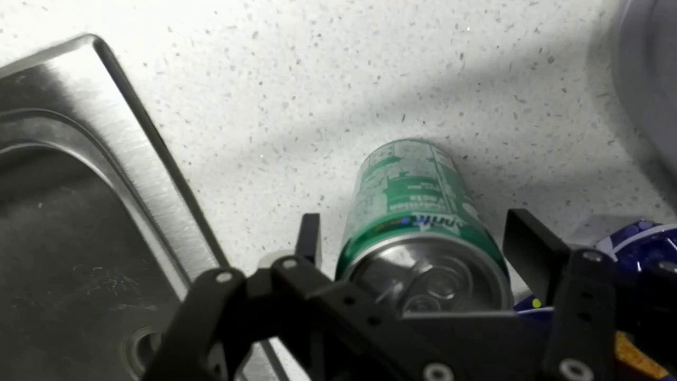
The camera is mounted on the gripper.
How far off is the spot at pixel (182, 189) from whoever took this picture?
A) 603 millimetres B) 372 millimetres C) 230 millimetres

C

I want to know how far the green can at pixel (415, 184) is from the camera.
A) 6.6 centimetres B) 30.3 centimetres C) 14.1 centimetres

C

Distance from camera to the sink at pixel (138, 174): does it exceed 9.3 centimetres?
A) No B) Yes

B

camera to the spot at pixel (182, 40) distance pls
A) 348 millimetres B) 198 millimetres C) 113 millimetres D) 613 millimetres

B

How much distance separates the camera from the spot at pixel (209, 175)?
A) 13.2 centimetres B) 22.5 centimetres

B

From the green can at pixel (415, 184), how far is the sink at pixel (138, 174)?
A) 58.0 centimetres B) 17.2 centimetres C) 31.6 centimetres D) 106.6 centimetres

B

